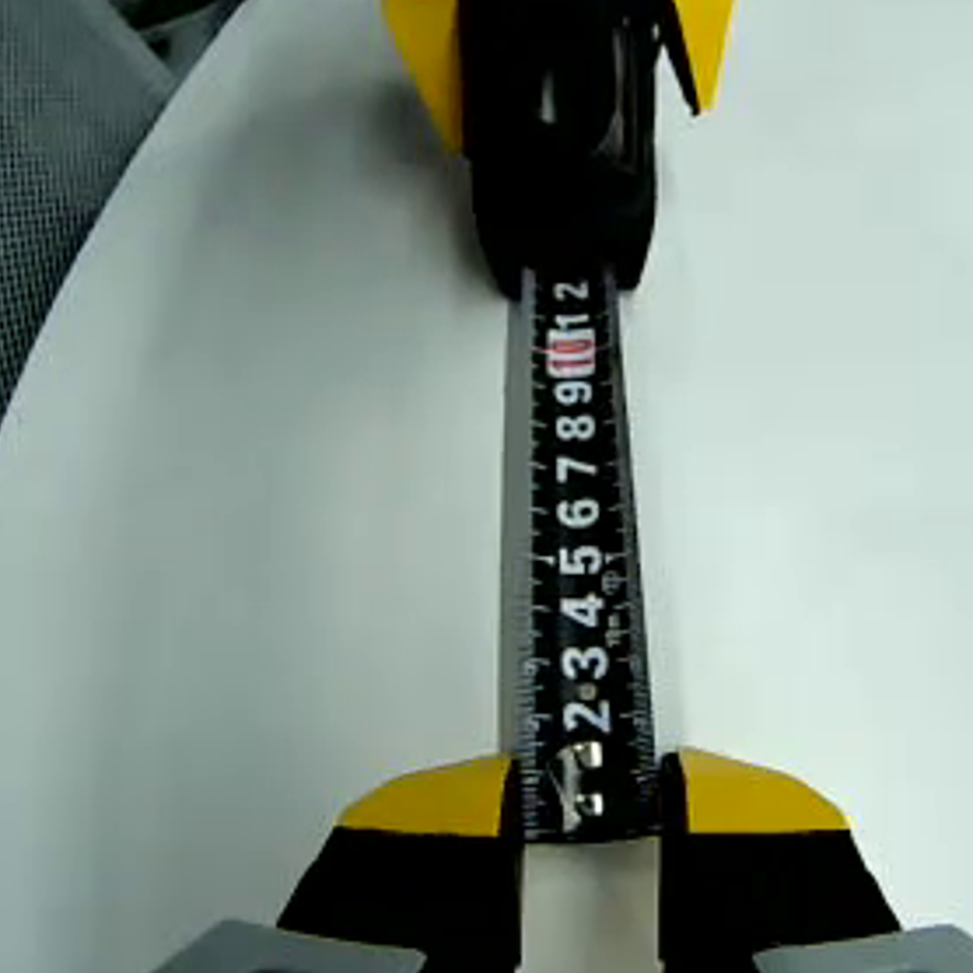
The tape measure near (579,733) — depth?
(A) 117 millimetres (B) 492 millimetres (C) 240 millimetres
A
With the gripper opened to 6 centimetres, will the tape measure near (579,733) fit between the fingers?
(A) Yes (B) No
A
